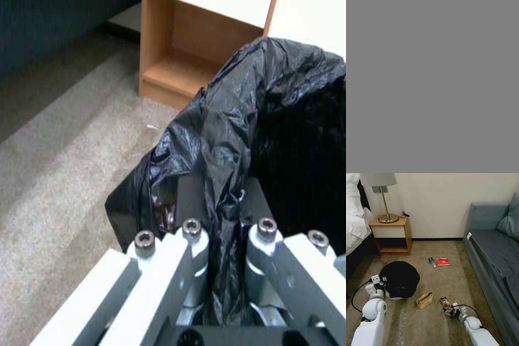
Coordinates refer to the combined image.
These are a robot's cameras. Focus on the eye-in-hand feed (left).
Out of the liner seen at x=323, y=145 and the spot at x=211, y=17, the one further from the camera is the spot at x=211, y=17.
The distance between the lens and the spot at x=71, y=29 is 0.60 m.
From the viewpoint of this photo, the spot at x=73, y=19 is 0.60 m away.
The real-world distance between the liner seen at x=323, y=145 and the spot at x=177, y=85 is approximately 0.70 m.
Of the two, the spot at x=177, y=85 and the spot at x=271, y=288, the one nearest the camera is the spot at x=271, y=288.
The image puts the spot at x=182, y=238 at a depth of 0.09 m.
